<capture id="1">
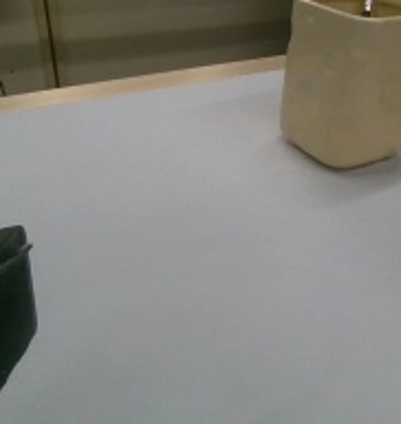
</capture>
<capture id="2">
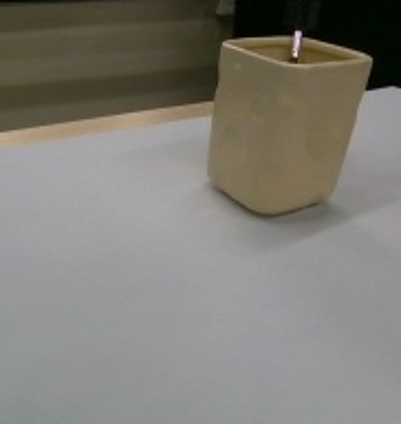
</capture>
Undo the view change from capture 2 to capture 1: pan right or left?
right
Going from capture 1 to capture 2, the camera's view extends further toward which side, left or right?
right
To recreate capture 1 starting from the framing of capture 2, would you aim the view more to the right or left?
left
